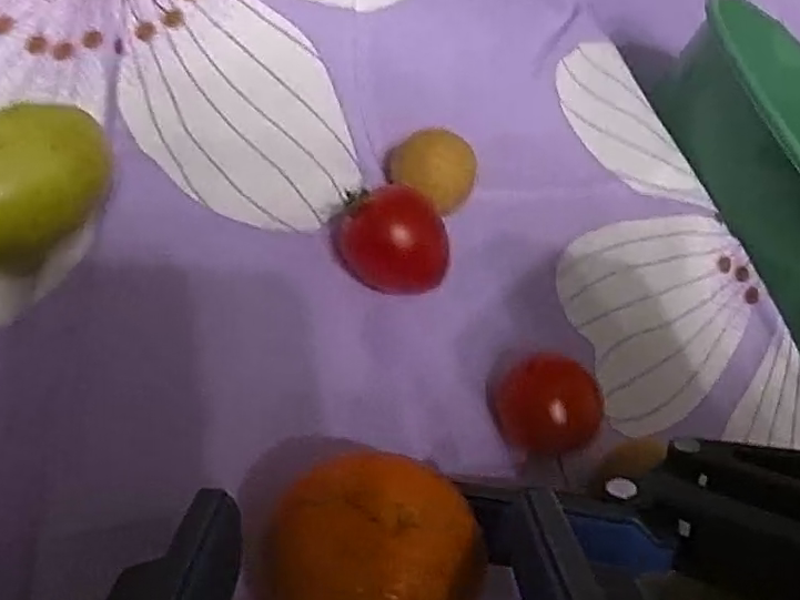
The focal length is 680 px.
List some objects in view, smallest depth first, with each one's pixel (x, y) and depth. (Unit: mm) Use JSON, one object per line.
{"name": "red cherry tomato", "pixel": [548, 405], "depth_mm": 170}
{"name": "red cherry tomato", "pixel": [393, 239], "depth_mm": 173}
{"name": "small yellow-brown fruit", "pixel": [438, 163], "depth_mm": 196}

